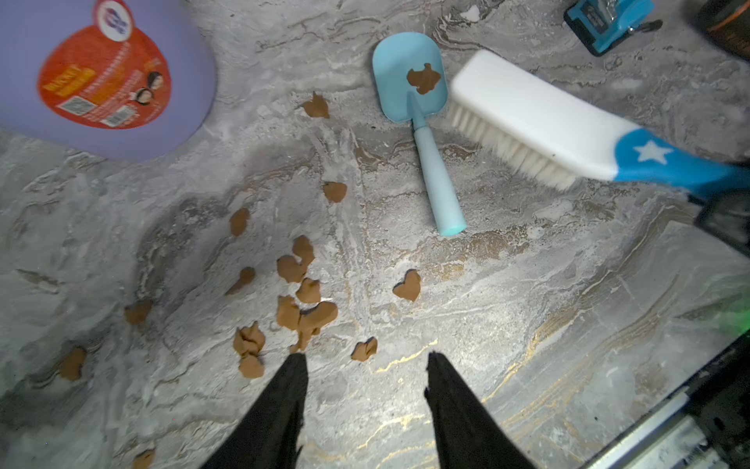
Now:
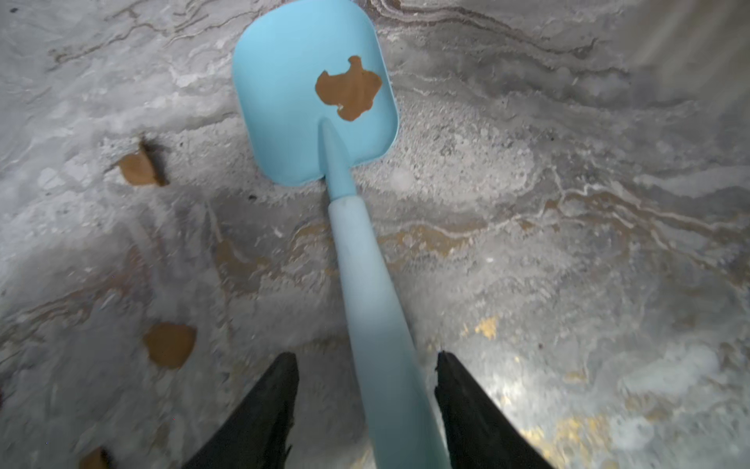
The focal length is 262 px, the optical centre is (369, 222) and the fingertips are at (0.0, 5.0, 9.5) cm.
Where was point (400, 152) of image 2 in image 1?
[445, 111]
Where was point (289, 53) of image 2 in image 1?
[396, 58]
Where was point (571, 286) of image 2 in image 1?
[517, 175]
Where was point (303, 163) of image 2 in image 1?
[400, 112]
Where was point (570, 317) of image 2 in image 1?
[516, 187]
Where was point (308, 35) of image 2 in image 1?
[406, 51]
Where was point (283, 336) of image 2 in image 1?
[389, 191]
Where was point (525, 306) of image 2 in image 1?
[497, 182]
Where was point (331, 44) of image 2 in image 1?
[417, 56]
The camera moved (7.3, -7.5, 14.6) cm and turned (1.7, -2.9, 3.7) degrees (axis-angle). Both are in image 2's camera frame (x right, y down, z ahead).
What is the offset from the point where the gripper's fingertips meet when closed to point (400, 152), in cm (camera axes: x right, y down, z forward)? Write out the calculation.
In image 1: (445, 111)
Lens distortion: small
Without the rotation = (445, 111) rotated by (-1.7, 2.9, -3.7) degrees = (451, 113)
Shift in x = 451 - 400 = 51 px
Pixels from centre = 451 - 369 = 82 px
Depth = (focal length · move right - pixels from centre · move ahead) / shift = (262 · 7.3 - 82 · 14.6) / 51 = (1912.6 - 1197.2) / 51 = 715.4 / 51 = 14.0 cm
Right of the camera ≈ 1.6 cm
Down from the camera ≈ -3.5 cm
From the fingertips = (right, down, depth) - fingertips = (1.6, -3.5, 14.0) - (0.0, 5.0, 9.5) = (1.6, -8.5, 4.5) cm
Is that point where the fingertips would close? no
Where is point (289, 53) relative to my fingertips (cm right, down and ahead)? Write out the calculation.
In image 1: (396, 58)
Lens distortion: small
Without the rotation = (396, 58) rotated by (-1.7, 2.9, -3.7) degrees = (399, 66)
Shift in x = 399 - 289 = 110 px
Pixels from centre = 399 - 369 = 30 px
Depth = (focal length · move right - pixels from centre · move ahead) / shift = (262 · 7.3 - 30 · 14.6) / 110 = (1912.6 - 438) / 110 = 1474.6 / 110 = 13.4 cm
Right of the camera ≈ -4.1 cm
Down from the camera ≈ -8.1 cm
From the fingertips = (right, down, depth) - fingertips = (-4.1, -8.1, 13.4) - (0.0, 5.0, 9.5) = (-4.1, -13.1, 3.9) cm
Is that point where the fingertips would close? no
